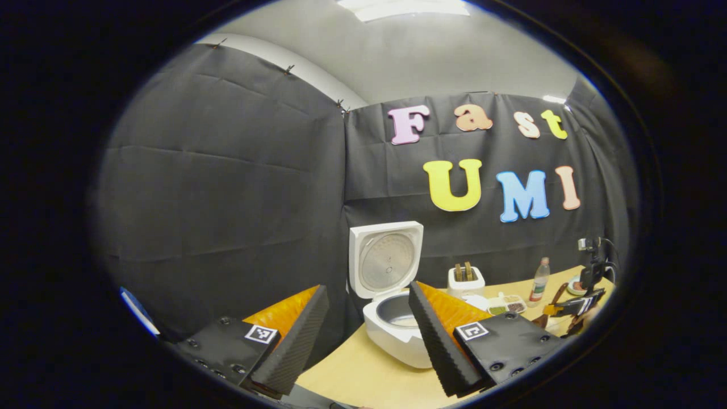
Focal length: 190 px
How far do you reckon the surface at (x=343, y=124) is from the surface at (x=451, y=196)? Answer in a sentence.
A string stretched from the surface at (x=343, y=124) to the surface at (x=451, y=196) would measure 107 centimetres.
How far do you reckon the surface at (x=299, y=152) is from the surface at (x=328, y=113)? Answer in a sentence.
A string stretched from the surface at (x=299, y=152) to the surface at (x=328, y=113) would measure 55 centimetres.
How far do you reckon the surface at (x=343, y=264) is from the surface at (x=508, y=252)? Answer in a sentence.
A string stretched from the surface at (x=343, y=264) to the surface at (x=508, y=252) would measure 105 centimetres.
